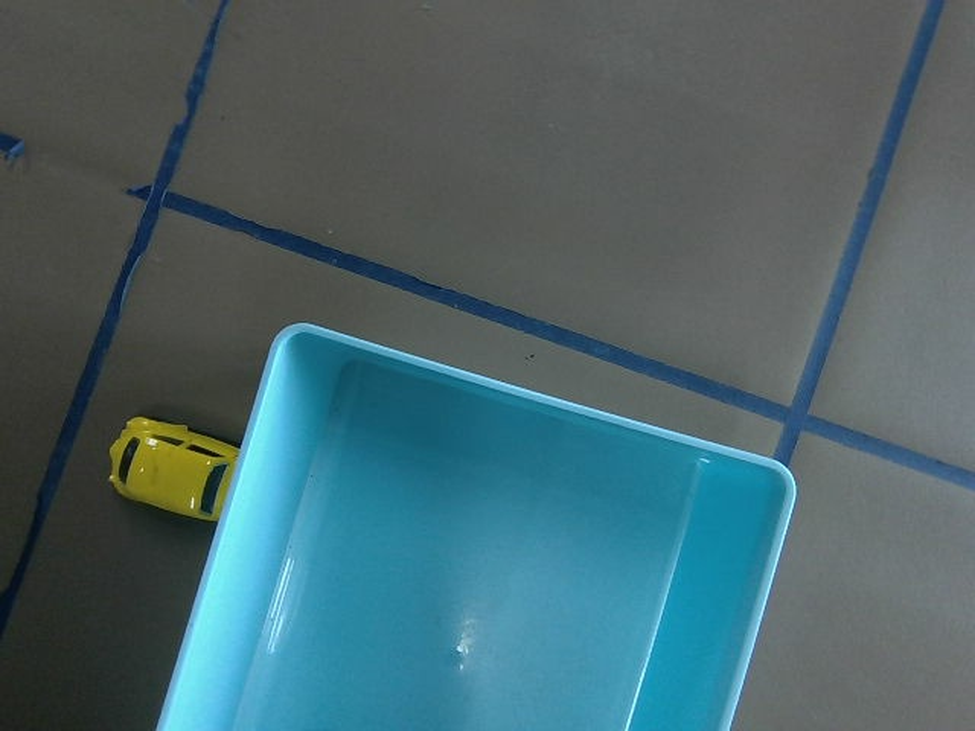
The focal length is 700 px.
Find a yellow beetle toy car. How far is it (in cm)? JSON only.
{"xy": [171, 468], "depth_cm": 38.0}
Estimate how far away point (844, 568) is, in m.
0.421
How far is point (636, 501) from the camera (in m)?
0.419
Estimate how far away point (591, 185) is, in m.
0.426
